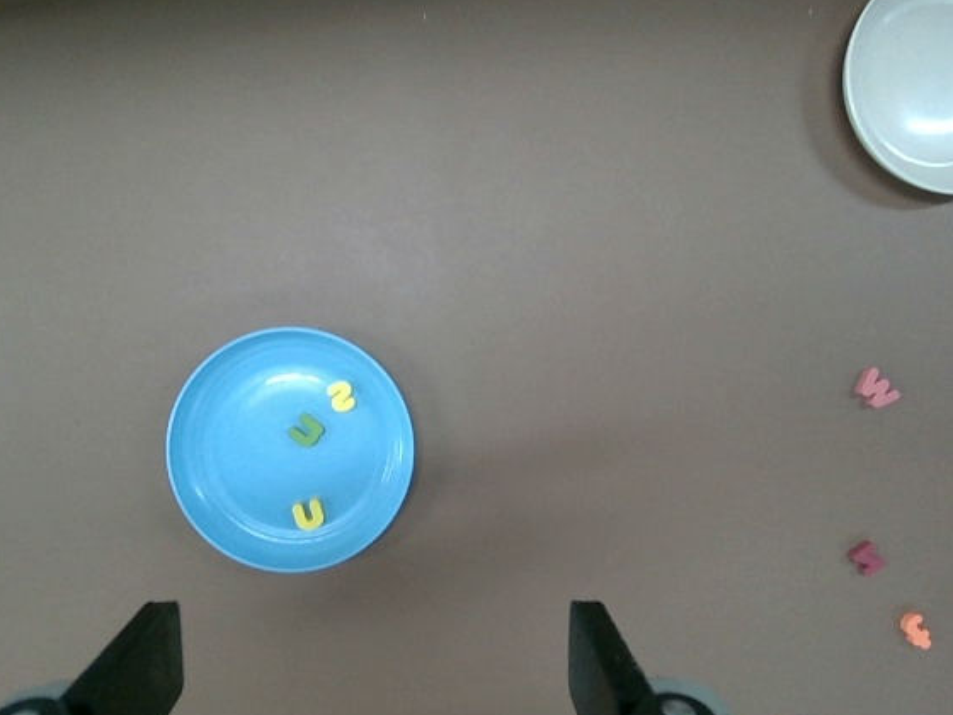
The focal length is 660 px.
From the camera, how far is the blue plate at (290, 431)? About 542 mm.
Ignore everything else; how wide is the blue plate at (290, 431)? My estimate is 196 mm.
